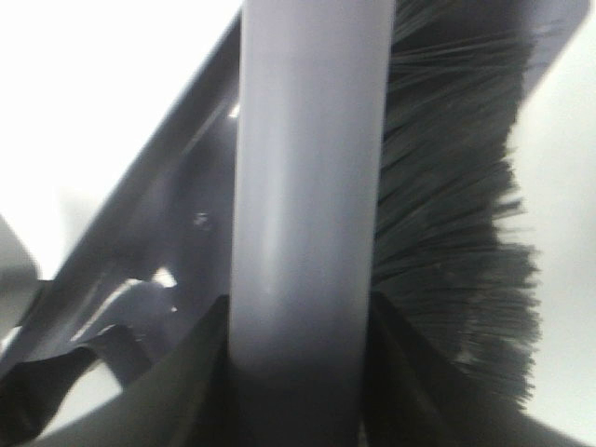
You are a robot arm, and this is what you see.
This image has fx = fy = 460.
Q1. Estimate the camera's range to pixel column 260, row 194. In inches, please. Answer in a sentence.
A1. Pixel column 260, row 194 appears at a camera distance of 3.5 in.

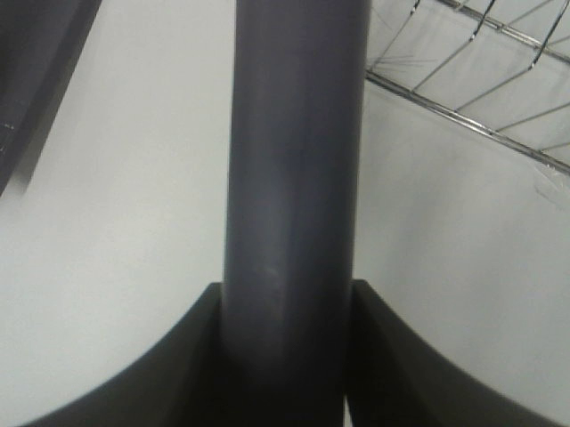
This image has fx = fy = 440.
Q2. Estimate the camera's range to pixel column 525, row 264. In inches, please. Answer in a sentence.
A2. Pixel column 525, row 264 appears at a camera distance of 14.2 in.

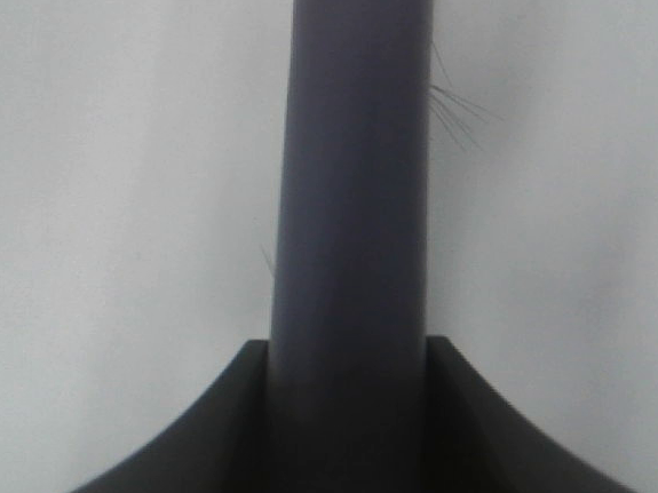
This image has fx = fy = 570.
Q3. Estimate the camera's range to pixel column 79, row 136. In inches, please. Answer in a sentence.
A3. Pixel column 79, row 136 appears at a camera distance of 8.6 in.

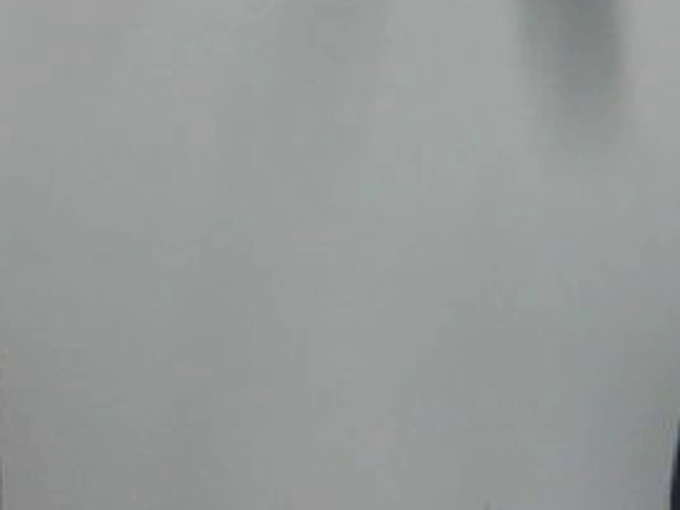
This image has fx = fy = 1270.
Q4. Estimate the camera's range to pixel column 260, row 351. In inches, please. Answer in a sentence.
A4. Pixel column 260, row 351 appears at a camera distance of 14.7 in.

